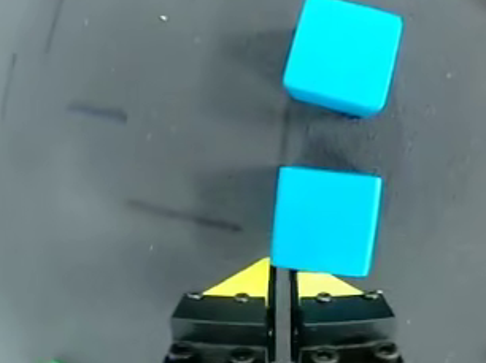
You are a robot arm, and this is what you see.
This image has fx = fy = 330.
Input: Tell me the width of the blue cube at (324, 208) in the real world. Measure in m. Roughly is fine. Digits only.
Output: 0.03
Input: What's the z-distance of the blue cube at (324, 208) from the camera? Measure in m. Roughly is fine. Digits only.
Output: 0.09
